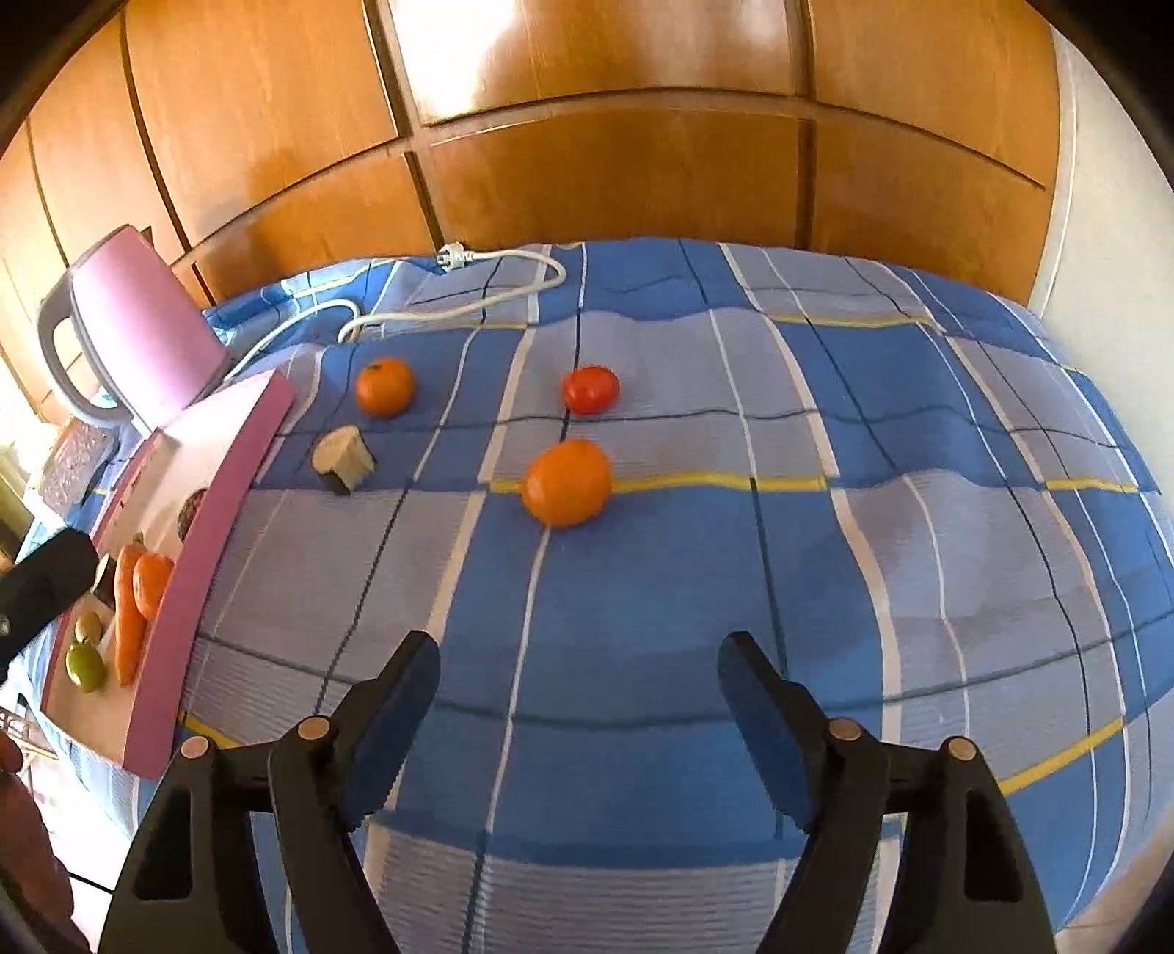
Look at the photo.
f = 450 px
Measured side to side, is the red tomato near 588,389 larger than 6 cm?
No
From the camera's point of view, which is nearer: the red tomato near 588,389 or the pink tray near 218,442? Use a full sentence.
Comparing the red tomato near 588,389 with the pink tray near 218,442, the nearer to the camera is the red tomato.
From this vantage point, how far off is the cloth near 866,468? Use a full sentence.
The cloth near 866,468 is at a depth of 18.8 cm.
